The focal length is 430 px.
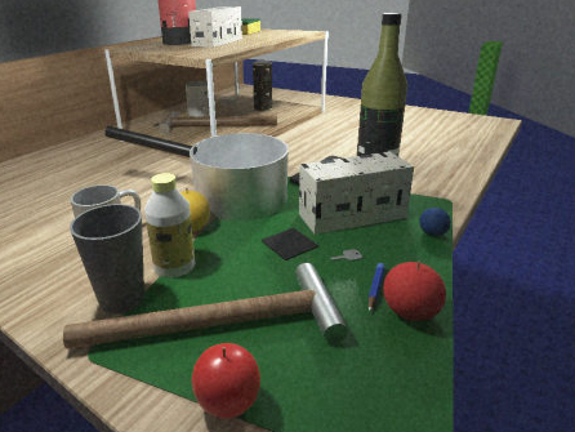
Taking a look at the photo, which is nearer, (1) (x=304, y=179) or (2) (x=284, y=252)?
(2) (x=284, y=252)

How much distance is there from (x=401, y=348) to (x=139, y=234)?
31.3 centimetres

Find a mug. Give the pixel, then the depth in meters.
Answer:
(197,98), 1.140 meters

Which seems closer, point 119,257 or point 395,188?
point 119,257

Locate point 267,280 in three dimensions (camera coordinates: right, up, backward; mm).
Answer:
(-28, -84, -575)

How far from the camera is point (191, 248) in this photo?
57.7 cm

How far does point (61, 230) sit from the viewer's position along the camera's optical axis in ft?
2.212

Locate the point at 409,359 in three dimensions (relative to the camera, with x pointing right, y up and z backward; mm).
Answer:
(123, -146, -472)

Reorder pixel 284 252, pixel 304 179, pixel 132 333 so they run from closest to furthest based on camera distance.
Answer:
1. pixel 132 333
2. pixel 284 252
3. pixel 304 179

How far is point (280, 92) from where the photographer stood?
4.817 feet

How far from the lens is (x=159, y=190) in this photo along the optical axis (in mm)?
524

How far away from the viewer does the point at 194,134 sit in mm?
1032

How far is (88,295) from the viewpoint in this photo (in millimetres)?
540

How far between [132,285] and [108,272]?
0.037 metres

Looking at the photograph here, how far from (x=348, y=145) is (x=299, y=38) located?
293 millimetres

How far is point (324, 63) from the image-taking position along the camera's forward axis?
117.2cm

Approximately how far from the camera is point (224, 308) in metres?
0.490

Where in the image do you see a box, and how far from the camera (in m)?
(215,26), 0.916 m

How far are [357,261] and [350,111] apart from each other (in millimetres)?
742
